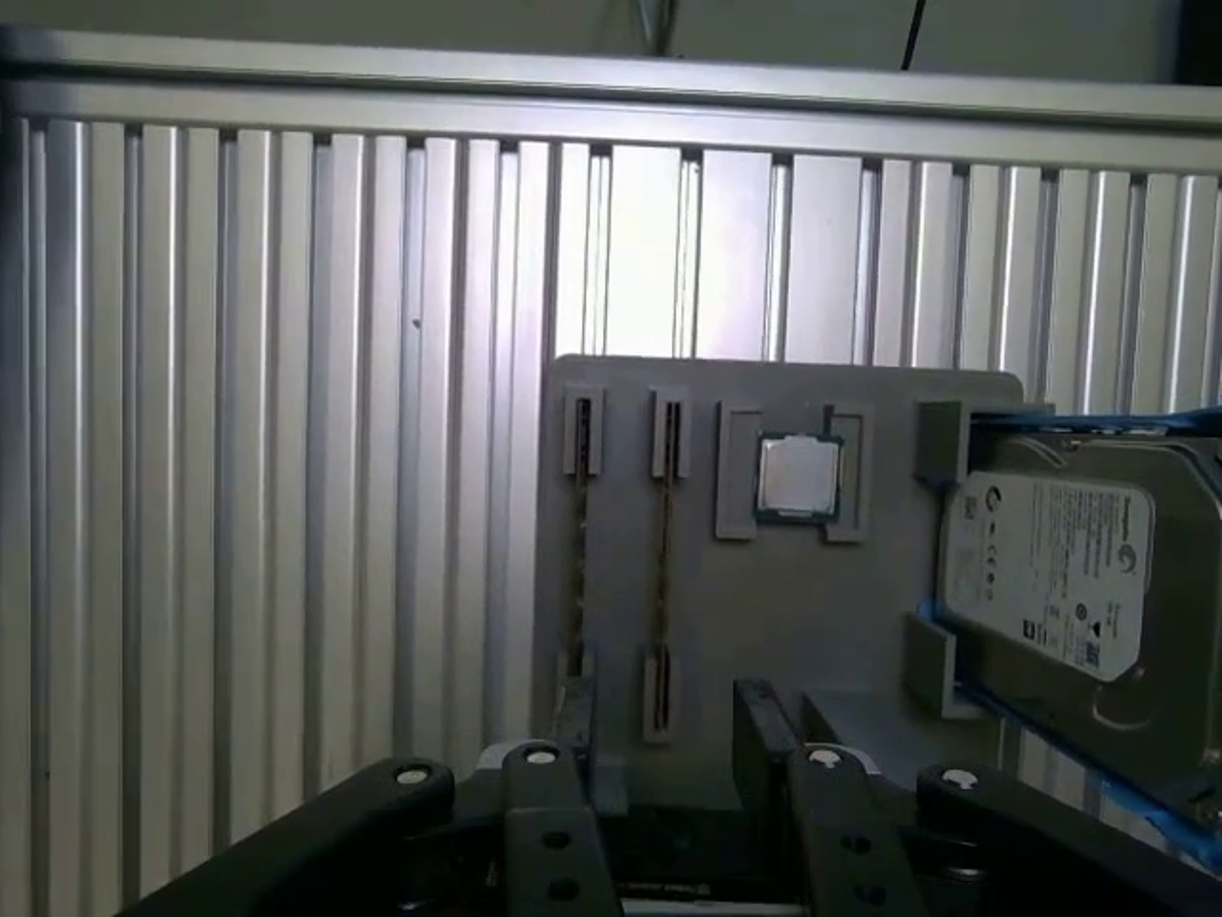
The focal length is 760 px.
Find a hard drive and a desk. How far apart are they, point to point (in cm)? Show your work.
Hard drive: pixel (1058, 574), depth ≈ 24.5 cm
Desk: pixel (285, 476), depth ≈ 32.7 cm
Gap across the image ≈ 29.0 cm
Depth gap = 32.7 - 24.5 = 8.2 cm
Total distance = √(gap across the image² + depth gap²) = √(29.0² + 8.2²) = 30.1 cm
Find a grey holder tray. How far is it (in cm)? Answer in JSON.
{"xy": [764, 612], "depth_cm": 32.8}
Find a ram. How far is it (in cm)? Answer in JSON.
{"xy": [663, 562], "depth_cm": 32.2}
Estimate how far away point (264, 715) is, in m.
0.333
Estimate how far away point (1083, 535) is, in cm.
23.3
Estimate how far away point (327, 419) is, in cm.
32.7
